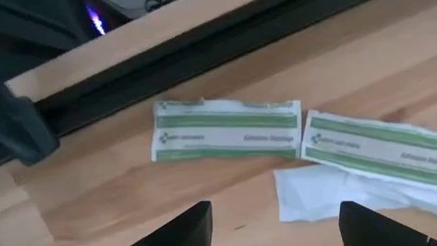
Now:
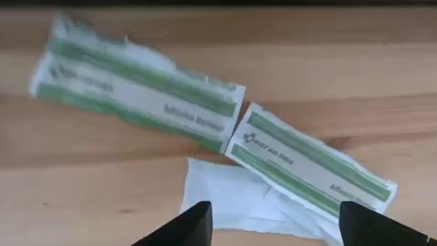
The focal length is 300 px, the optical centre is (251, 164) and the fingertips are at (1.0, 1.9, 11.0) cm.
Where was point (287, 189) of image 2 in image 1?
[363, 170]
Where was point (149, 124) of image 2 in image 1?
[236, 154]
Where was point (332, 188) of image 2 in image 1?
[403, 156]
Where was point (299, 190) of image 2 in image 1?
[374, 167]
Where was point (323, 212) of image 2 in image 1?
[403, 180]
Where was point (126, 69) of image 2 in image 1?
[208, 120]
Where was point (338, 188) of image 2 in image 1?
[409, 154]
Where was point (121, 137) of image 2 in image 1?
[220, 171]
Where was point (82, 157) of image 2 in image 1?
[196, 195]
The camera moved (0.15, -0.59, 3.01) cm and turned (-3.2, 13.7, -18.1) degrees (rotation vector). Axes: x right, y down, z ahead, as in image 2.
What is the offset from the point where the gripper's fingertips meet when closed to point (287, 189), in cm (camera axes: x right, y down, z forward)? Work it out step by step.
Same point in image 1: (363, 170)
Lens distortion: small
Corrected for the turn = (363, 170) rotated by (3.2, -13.7, 18.1) degrees = (283, 175)
Disparity in y = 175 - 189 = -14 px
Pixels from centre = 175 - 164 = 11 px
Depth = (focal length * move down - pixels from centre * move ahead) / disparity = (300 * (-0.59) - 11 * 3.01) / (-14) = (-177 - 33.11) / (-14) = -210.11 / (-14) = 15.0 cm
Right of the camera = (x - centre x) * depth / focal length = (287 - 251) * 15.0 / 300 = 1.8 cm
Down from the camera = (y - centre y) * depth / focal length = (189 - 164) * 15.0 / 300 = 1.2 cm
From the fingertips = (right, down, depth) - fingertips = (1.8, 1.2, 15.0) - (1.0, 1.9, 11.0) = (0.8, -0.7, 4.0) cm
Between the fingers? no
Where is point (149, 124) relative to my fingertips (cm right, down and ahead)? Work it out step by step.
Same point in image 1: (236, 154)
Lens distortion: small
Corrected for the turn = (236, 154) rotated by (3.2, -13.7, 18.1) degrees = (170, 121)
Disparity in x = 170 - 149 = 21 px
Pixels from centre = 170 - 251 = -81 px
Depth = (focal length * move right - pixels from centre * move ahead) / disparity = (300 * 0.15 - (-81) * 3.01) / 21 = (45 - (-243.81)) / 21 = 288.81 / 21 = 13.8 cm
Right of the camera = (x - centre x) * depth / focal length = (149 - 251) * 13.8 / 300 = -4.7 cm
Down from the camera = (y - centre y) * depth / focal length = (124 - 164) * 13.8 / 300 = -1.8 cm
From the fingertips = (right, down, depth) - fingertips = (-4.7, -1.8, 13.8) - (1.0, 1.9, 11.0) = (-5.7, -3.7, 2.8) cm
Between the fingers? no
